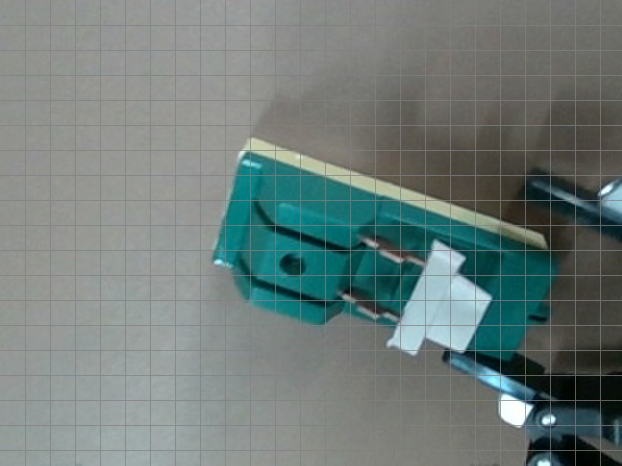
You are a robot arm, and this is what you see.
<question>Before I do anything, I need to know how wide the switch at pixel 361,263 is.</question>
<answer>4.9 centimeters</answer>
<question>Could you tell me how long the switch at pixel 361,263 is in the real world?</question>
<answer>11.9 centimeters</answer>
